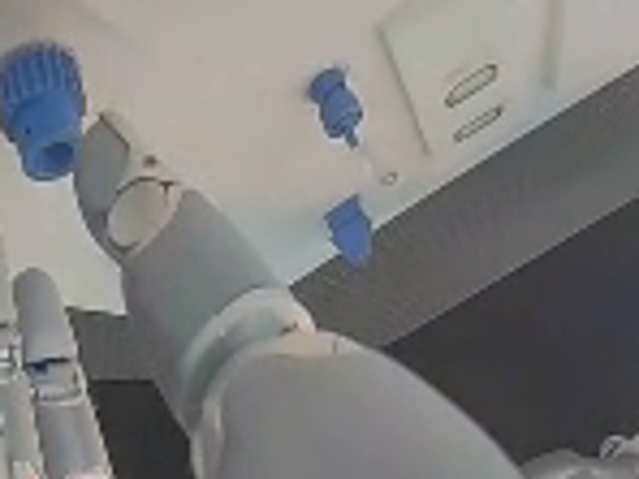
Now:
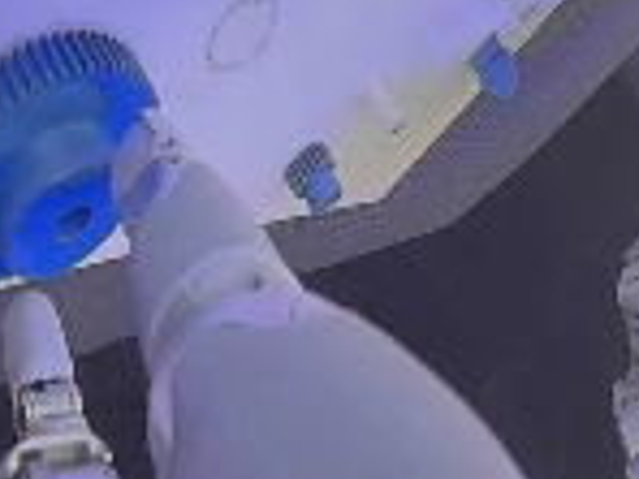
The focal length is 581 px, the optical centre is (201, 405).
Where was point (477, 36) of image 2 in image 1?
[335, 192]
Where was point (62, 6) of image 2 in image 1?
out of view
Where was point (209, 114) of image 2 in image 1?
out of view
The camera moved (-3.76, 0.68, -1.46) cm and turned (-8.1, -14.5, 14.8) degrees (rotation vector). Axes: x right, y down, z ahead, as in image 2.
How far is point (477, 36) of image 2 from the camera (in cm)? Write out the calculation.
In image 1: (335, 192)
Lens distortion: too large to triangulate
Depth by eye: about 24.4 cm
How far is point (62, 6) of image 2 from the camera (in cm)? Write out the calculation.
In image 1: out of view, so can't triangulate
Depth by eye: about 10.4 cm
